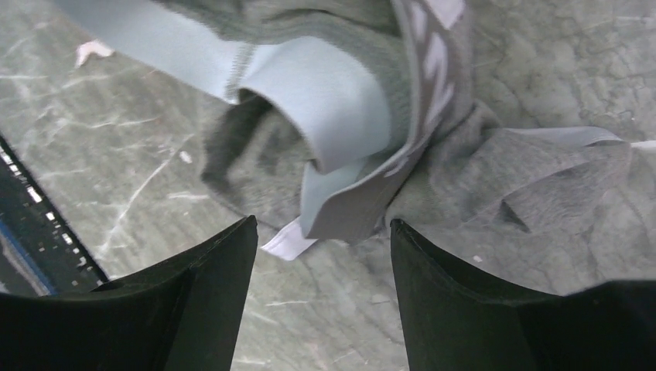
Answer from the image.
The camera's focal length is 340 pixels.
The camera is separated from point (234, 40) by 11.6 cm.
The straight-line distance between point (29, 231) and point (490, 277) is 34.2 cm.
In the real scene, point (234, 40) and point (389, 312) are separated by 15.8 cm, point to point.
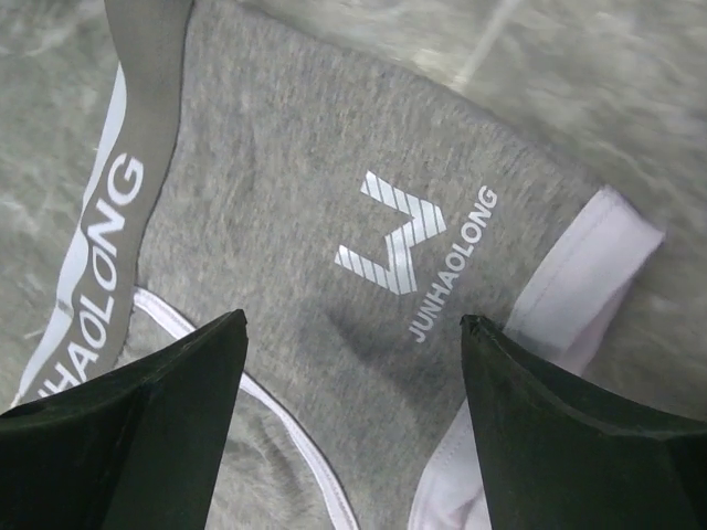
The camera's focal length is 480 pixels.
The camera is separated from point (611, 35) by 11.8 cm.
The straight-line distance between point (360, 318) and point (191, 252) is 7.6 cm.
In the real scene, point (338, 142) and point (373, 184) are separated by 1.9 cm, point to point.
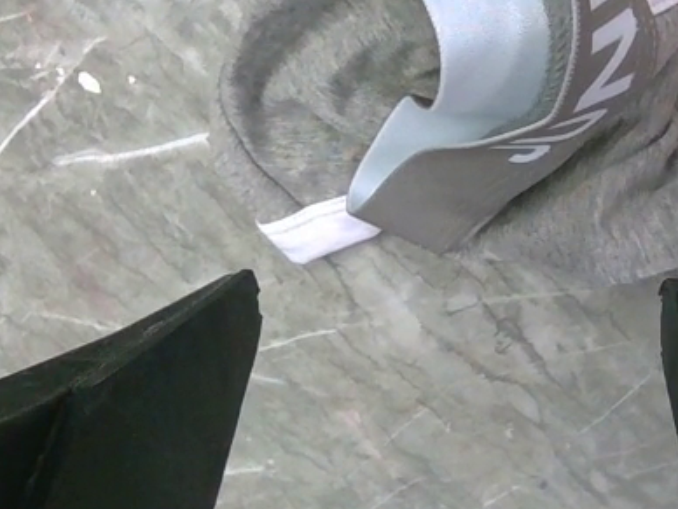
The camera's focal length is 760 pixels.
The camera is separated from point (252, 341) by 15.8 cm.
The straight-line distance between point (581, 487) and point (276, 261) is 13.2 cm.
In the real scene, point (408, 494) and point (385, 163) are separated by 14.3 cm, point to point.
